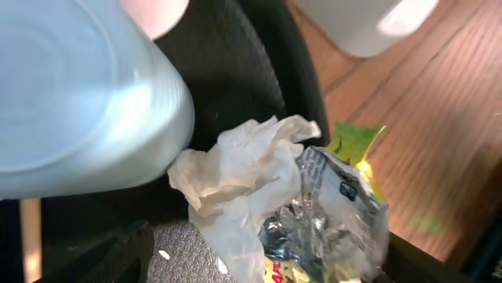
Prompt: Which way is the pale blue cup at x=78, y=102 from the fingertips, left or right, and how far in inches? Answer in JSON. Count left as positive.
Response: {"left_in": 1.5}

Prompt: State the distance between the gripper fingertips and the white paper wad at x=234, y=189. Use inches. Answer in JSON.
Response: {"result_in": 1.1}

Prompt: in gripper frame, up/down to the pale blue cup at x=78, y=102 in inches? Answer in JSON. Count down as positive.
Response: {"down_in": -2.2}

Prompt: How far back from the lens is the pale blue cup at x=78, y=102 in inches? Answer in JSON.
Response: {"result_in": 2.3}

